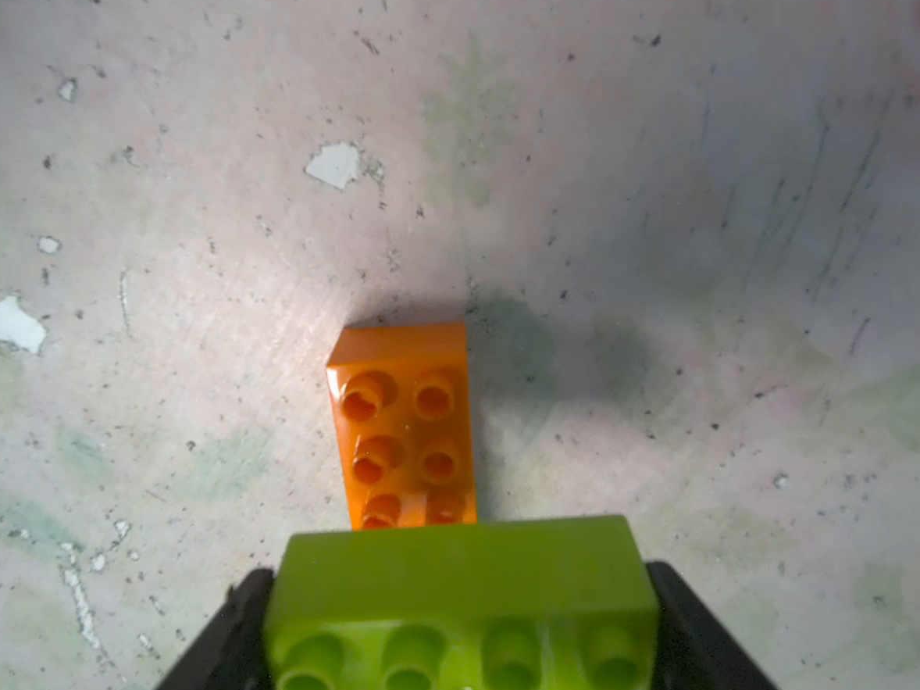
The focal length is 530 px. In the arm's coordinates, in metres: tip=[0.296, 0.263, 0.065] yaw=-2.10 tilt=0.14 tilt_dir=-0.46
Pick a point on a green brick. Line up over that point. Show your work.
Green brick: pixel (447, 630)
Going straight down, the gripper lands at: (449, 584)
Offset right in the image ≈ 0.000 m
Offset up in the image ≈ 0.016 m (measured in the arm's xy plane; from this camera angle, the point appears below the landing spot)
Image right, in the arm's axes = (cos(yaw), sin(yaw)) = (cos(-2.10), sin(-2.10)) = (-0.505, -0.863)
Image up, in the arm's axes = (-sin(yaw), cos(yaw)) = (0.863, -0.505)
Move = offset right × image right + offset up × image up = 0.000 × (-0.505, -0.863) + 0.016 × (0.863, -0.505) = (0.014, -0.008) m
New position = tip + move = (0.296, 0.263) + (0.014, -0.008) = (0.310, 0.255) m
Length of the move = √(0.014² + (-0.008)²) = 0.016 m
Lined up to begin with (within 0.02 m)? 0.016 < 0.02, so yes
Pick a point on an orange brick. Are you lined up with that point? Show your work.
Orange brick: pixel (395, 373)
Going straight down, the gripper lands at: (449, 584)
Offset right in the image ≈ -0.012 m
Offset up in the image ≈ 0.030 m
Image right, in the arm's axes = (cos(yaw), sin(yaw)) = (cos(-2.10), sin(-2.10)) = (-0.505, -0.863)
Image up, in the arm's axes = (-sin(yaw), cos(yaw)) = (0.863, -0.505)
Move = offset right × image right + offset up × image up = -0.012 × (-0.505, -0.863) + 0.030 × (0.863, -0.505) = (0.032, -0.005) m
New position = tip + move = (0.296, 0.263) + (0.032, -0.005) = (0.328, 0.258) m
Length of the move = √(0.032² + (-0.005)²) = 0.032 m
Lined up (within 0.02 m)? 0.032 ≥ 0.02, so no
